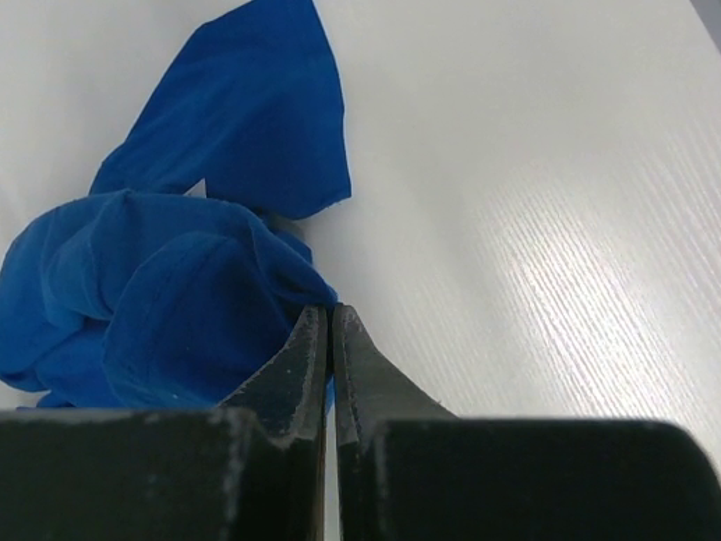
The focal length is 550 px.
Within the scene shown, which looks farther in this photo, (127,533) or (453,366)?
(453,366)

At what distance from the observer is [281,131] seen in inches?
13.81

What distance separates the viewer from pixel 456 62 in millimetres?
360

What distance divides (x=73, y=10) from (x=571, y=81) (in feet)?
1.214

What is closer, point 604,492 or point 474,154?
point 604,492

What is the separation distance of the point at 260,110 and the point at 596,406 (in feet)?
0.946

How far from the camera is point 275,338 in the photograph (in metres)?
0.179

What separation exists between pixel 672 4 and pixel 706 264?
16.2cm

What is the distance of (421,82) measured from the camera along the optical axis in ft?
1.194

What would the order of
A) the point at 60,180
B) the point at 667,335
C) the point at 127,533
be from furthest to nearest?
the point at 60,180, the point at 667,335, the point at 127,533

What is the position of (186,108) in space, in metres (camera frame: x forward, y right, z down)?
(0.359, -0.119, -0.111)

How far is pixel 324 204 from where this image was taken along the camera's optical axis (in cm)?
36.0

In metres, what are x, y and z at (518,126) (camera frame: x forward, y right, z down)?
(0.356, 0.102, -0.095)

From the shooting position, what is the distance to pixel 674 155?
342 mm

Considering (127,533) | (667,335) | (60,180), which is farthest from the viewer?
(60,180)

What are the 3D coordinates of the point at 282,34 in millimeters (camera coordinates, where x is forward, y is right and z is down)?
(357, -53, -159)

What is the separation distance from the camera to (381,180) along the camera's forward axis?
0.370 metres

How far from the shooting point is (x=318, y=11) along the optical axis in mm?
373

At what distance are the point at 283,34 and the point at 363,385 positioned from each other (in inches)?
12.79

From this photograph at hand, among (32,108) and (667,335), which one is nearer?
(667,335)

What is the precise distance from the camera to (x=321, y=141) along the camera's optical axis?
0.352 metres

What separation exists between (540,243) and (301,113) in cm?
17.6

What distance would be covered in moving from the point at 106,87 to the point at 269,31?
140 mm
